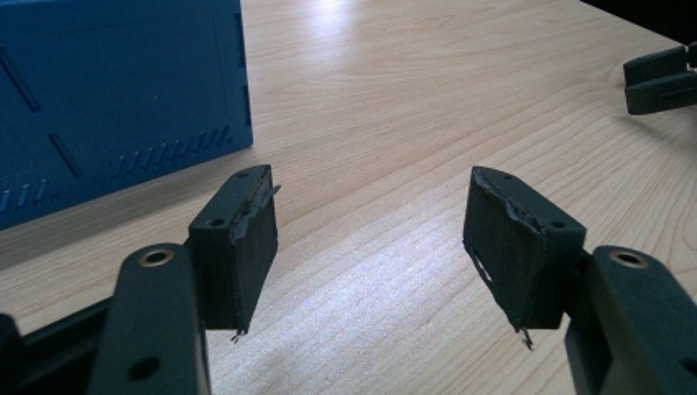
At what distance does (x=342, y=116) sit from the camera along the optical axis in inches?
9.57

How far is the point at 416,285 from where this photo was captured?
16.4 cm

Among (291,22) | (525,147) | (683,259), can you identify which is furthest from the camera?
(291,22)

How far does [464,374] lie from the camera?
0.141 m

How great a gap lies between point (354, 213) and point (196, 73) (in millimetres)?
101

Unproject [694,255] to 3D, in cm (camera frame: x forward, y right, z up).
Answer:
(19.6, 19.1, -3.2)

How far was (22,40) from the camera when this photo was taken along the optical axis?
12.0 cm

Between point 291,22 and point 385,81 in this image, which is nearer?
point 385,81

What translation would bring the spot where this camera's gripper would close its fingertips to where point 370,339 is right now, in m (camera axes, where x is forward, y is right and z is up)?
(0.034, -0.001, -0.056)

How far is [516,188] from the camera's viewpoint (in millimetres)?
92

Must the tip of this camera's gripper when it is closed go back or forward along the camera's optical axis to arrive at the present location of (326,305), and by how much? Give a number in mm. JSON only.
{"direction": "forward", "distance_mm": 42}

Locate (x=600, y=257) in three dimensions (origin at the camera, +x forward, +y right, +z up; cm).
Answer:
(7.0, 5.0, -1.2)

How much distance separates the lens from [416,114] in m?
0.254

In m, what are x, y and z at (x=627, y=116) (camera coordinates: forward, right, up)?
(0.287, 0.226, 0.066)

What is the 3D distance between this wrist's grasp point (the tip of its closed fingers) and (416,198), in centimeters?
9.3

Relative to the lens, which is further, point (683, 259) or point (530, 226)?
point (683, 259)

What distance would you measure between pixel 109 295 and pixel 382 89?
21.4 centimetres

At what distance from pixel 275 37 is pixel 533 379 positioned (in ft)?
0.984

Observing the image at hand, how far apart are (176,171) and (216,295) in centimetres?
13.4

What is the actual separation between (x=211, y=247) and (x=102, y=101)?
4.52 inches

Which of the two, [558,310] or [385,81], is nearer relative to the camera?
[558,310]

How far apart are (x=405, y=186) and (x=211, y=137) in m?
0.110

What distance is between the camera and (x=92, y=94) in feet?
0.471

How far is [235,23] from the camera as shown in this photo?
160mm

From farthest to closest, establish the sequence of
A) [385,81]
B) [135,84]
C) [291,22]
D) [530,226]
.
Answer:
[291,22] > [385,81] > [135,84] > [530,226]

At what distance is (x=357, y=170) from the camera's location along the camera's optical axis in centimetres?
21.0

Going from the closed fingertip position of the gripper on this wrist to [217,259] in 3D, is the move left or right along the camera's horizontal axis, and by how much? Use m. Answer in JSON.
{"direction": "left", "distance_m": 0.038}
